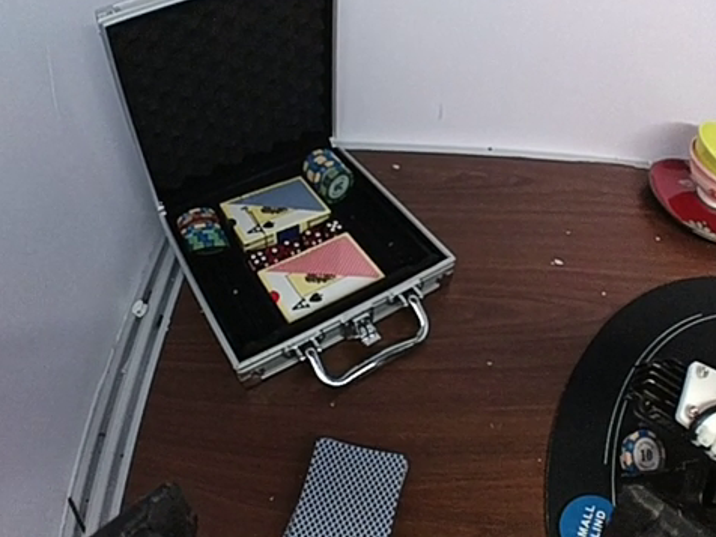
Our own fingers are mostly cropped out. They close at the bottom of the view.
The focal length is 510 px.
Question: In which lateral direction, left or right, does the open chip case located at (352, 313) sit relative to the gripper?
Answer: My answer: left.

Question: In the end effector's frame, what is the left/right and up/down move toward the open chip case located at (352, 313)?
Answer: It's 0.035 m to the left and 0.113 m down.

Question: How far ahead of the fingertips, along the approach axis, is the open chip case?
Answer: Close to 0.277 m.

